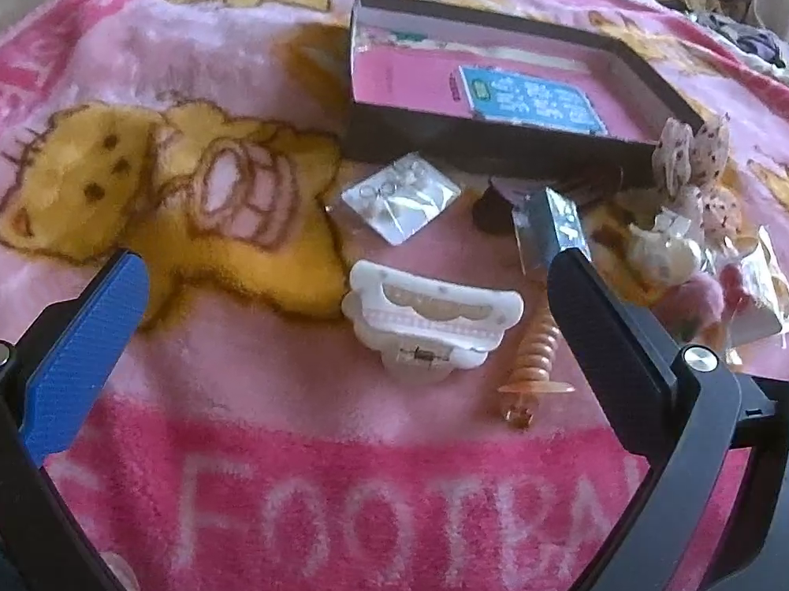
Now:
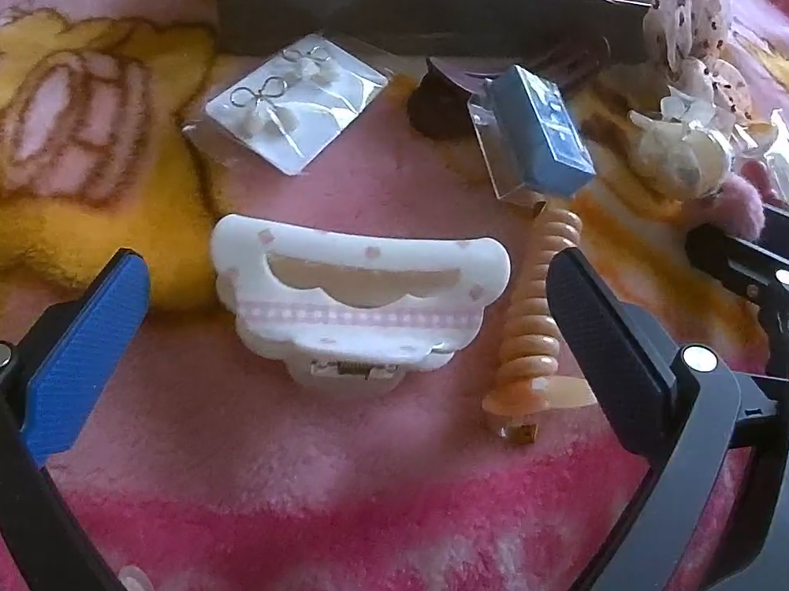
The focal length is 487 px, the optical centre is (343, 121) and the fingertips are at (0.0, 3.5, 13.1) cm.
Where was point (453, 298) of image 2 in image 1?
[487, 322]
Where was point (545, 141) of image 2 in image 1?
[556, 240]
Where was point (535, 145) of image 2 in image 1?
[550, 242]
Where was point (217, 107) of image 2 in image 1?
[349, 197]
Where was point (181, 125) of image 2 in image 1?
[322, 205]
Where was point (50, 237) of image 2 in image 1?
[233, 263]
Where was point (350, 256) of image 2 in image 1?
[429, 290]
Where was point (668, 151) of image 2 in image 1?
[651, 253]
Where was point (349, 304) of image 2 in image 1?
[426, 317]
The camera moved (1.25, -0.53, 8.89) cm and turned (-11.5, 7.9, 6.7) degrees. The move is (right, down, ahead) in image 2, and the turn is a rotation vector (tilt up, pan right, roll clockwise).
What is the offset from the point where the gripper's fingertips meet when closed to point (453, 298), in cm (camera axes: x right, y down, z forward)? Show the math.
Match in image 1: (487, 322)
Lens distortion: too large to triangulate
Depth by eye ≈ 11.2 cm
Right of the camera ≈ 2.7 cm
Down from the camera ≈ 4.3 cm
From the fingertips = (right, down, depth) - fingertips = (2.7, 4.3, 11.2) - (0.0, 3.5, 13.1) = (2.7, 0.8, -1.9) cm
Would the fingertips close on that exact spot? maybe
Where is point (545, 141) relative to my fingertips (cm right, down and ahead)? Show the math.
Match in image 1: (556, 240)
Lens distortion: too large to triangulate
Depth by eye ≈ 14.0 cm
Right of the camera ≈ 6.2 cm
Down from the camera ≈ 0.6 cm
From the fingertips = (right, down, depth) - fingertips = (6.2, 0.6, 14.0) - (0.0, 3.5, 13.1) = (6.2, -2.9, 0.9) cm
Would the fingertips close on that exact spot? no
